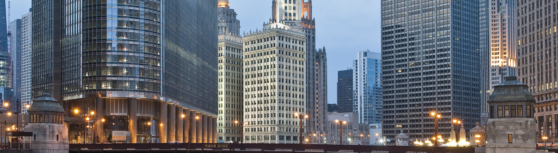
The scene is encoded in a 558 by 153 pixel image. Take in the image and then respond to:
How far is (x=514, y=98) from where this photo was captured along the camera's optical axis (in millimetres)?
72438

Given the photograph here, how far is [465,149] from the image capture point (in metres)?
77.9

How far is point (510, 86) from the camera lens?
73.0 metres

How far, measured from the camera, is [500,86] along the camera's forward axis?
73875 mm

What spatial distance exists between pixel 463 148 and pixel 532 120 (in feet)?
28.1

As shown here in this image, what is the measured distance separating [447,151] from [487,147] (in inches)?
177

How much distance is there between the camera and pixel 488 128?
2945 inches

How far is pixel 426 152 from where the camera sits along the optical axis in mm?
77625

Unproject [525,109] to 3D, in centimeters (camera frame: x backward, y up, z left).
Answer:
(-7231, -356, -2635)

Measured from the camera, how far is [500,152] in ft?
241

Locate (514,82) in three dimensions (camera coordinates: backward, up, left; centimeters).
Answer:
(-7300, -69, -2542)

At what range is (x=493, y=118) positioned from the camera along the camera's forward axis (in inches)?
2931

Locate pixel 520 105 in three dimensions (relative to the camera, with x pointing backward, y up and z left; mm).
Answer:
(-72500, -3118, -25785)

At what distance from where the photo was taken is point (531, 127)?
7244 cm

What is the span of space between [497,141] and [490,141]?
82 centimetres

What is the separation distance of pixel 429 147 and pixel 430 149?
418mm

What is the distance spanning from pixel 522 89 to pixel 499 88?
2553mm

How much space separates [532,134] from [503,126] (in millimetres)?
3020
